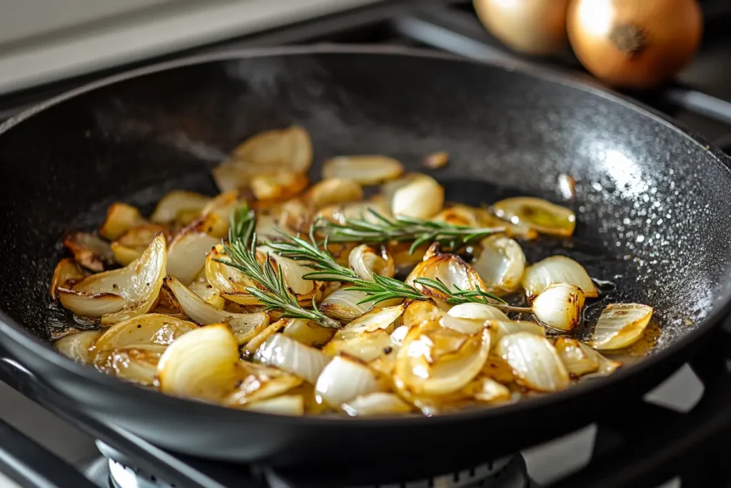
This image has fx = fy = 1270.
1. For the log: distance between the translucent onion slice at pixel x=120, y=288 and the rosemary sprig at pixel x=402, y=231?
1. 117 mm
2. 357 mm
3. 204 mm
1
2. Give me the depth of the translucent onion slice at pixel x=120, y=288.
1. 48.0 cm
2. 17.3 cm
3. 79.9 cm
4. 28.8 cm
1
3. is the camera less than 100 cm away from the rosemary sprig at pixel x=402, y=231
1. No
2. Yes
2
